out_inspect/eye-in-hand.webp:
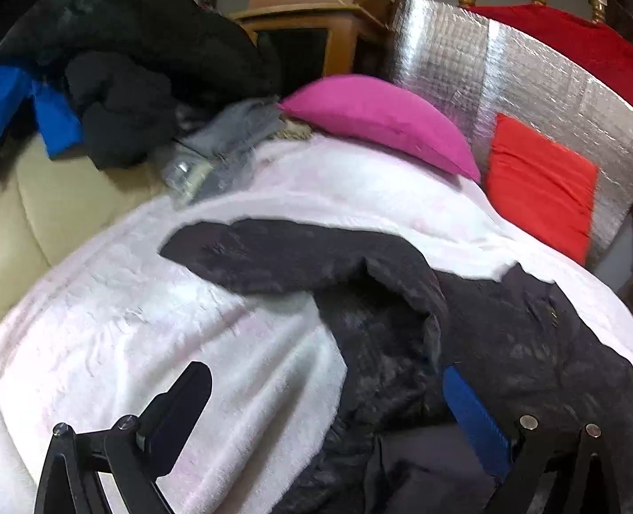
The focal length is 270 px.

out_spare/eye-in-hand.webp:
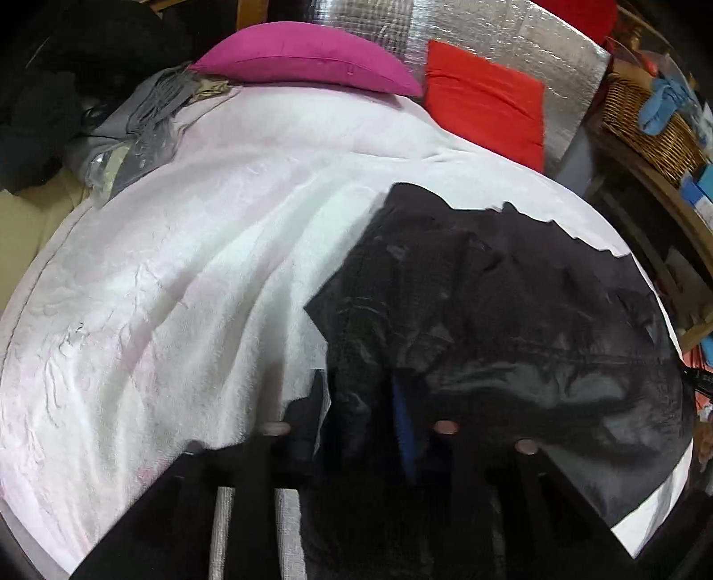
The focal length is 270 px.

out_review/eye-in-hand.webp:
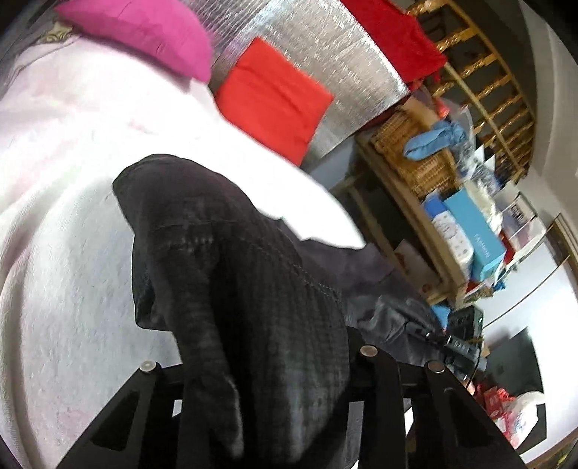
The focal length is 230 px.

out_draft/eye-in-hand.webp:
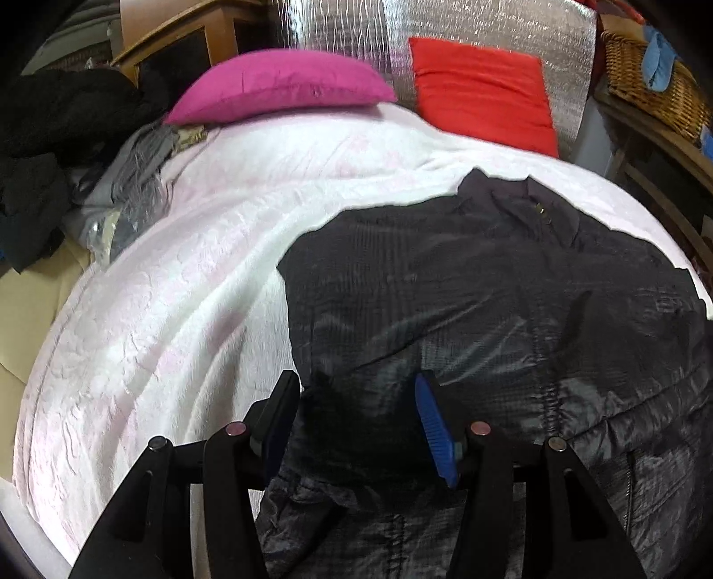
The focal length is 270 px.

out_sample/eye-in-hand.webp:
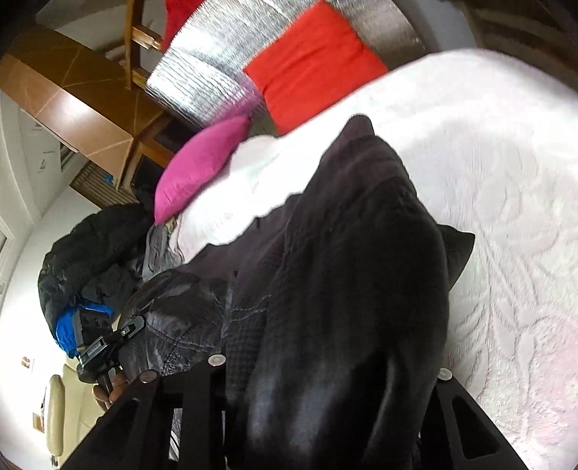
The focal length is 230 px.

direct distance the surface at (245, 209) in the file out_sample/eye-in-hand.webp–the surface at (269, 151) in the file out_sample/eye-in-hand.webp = 0.173 metres
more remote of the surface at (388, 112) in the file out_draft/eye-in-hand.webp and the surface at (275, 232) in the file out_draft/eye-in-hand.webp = the surface at (388, 112) in the file out_draft/eye-in-hand.webp
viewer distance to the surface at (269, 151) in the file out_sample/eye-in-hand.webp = 0.572 metres
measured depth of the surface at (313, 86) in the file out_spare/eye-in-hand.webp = 0.360 metres
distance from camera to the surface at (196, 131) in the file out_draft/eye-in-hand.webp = 0.342 metres
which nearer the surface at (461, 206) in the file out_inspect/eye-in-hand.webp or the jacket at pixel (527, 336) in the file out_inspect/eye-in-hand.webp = the jacket at pixel (527, 336) in the file out_inspect/eye-in-hand.webp
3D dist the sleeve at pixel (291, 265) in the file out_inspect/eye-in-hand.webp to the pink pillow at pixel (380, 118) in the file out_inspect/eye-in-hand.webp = 0.352 metres
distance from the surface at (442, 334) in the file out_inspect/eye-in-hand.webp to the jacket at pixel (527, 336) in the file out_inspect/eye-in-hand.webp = 0.206 metres
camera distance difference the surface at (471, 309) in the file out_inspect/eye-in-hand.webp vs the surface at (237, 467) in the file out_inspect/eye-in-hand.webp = 0.123 metres
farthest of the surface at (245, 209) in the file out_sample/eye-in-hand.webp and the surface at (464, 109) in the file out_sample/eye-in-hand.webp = the surface at (245, 209) in the file out_sample/eye-in-hand.webp
